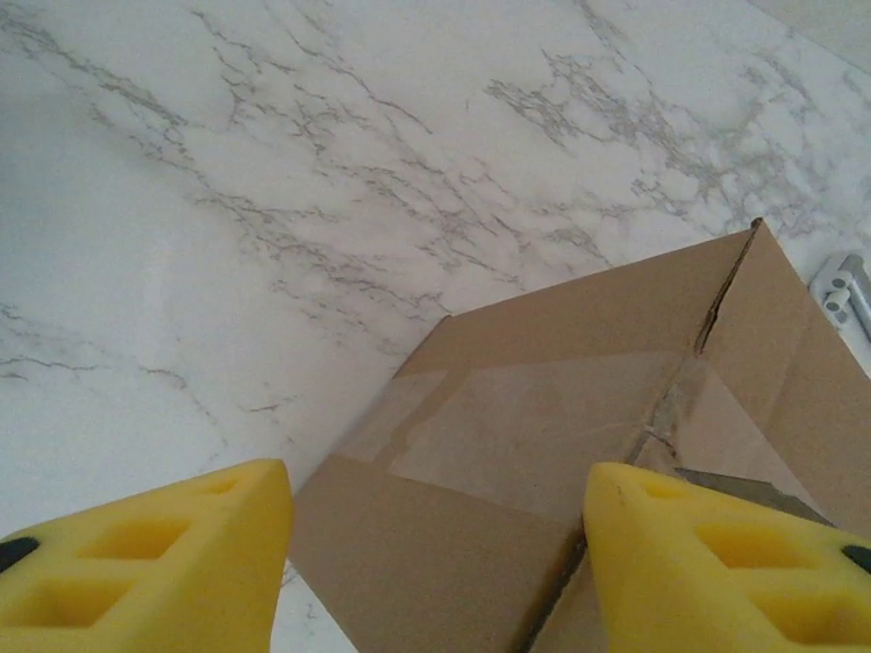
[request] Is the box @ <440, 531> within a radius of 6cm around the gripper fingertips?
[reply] Yes
